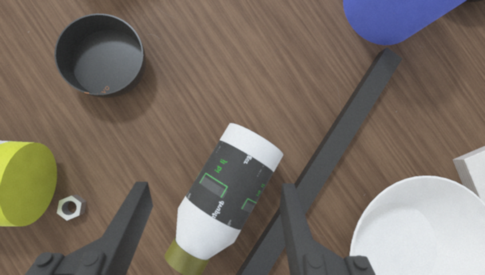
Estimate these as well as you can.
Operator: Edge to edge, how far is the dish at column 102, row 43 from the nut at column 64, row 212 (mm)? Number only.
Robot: 78
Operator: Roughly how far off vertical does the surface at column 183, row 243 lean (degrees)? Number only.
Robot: 49
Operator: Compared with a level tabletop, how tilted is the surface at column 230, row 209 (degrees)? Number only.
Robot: 16
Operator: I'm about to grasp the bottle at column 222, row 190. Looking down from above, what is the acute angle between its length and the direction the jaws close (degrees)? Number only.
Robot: 60
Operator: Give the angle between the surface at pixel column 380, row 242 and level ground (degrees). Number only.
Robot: 0
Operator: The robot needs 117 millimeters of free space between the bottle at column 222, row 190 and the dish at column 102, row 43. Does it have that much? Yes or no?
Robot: no
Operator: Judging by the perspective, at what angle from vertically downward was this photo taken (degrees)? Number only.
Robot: 8
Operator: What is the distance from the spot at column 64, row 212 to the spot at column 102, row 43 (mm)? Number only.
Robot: 136
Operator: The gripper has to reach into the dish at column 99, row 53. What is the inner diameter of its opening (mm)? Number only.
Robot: 61
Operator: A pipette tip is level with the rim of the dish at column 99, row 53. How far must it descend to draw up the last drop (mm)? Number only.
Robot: 18
